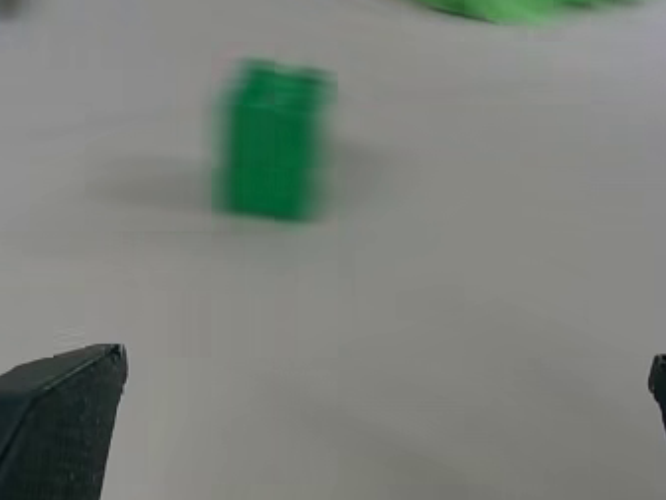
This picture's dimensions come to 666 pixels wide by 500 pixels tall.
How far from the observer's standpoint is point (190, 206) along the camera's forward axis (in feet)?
0.834

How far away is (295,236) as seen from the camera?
0.246 meters

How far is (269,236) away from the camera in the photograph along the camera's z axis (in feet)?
0.803

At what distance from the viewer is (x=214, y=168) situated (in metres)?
0.277

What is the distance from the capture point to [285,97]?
0.834ft

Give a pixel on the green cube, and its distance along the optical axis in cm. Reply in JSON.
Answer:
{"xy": [271, 139], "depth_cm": 25.0}

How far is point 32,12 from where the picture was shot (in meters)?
0.397
